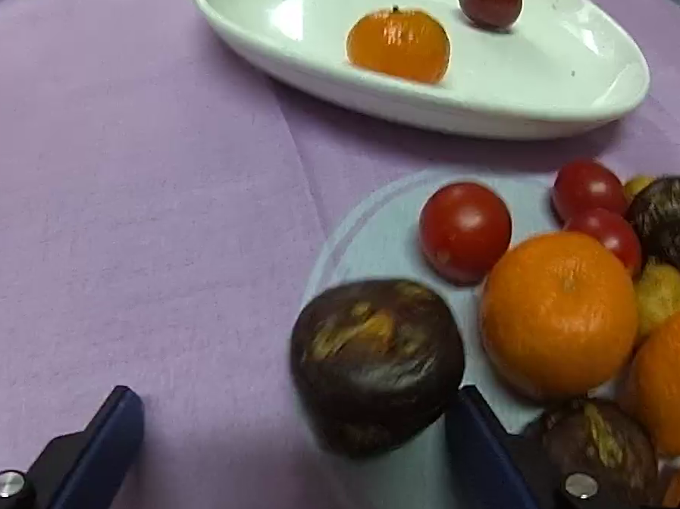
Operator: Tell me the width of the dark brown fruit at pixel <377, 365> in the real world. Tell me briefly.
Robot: To grasp the dark brown fruit at pixel <377, 365>, the gripper must open about 4.2 cm.
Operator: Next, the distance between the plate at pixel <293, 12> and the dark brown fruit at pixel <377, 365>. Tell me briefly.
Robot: The plate at pixel <293, 12> and the dark brown fruit at pixel <377, 365> are 21.9 cm apart.
